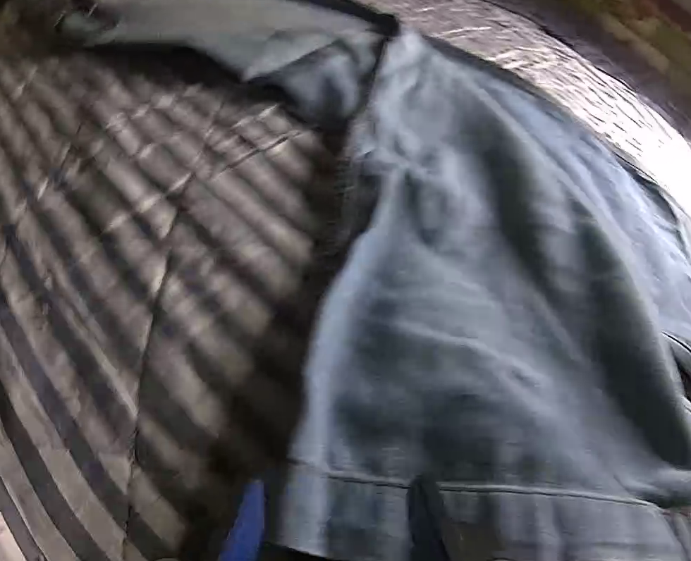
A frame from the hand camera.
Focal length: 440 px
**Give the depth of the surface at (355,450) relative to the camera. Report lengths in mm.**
136 millimeters, roughly.

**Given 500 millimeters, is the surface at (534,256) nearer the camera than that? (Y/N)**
Y

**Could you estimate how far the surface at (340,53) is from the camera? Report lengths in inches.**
The surface at (340,53) sits about 12.0 inches away.

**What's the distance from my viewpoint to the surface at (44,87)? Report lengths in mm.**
Roughly 249 millimeters.

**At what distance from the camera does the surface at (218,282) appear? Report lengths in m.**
Its depth is about 0.174 meters.

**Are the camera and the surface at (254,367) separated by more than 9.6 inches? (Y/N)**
N

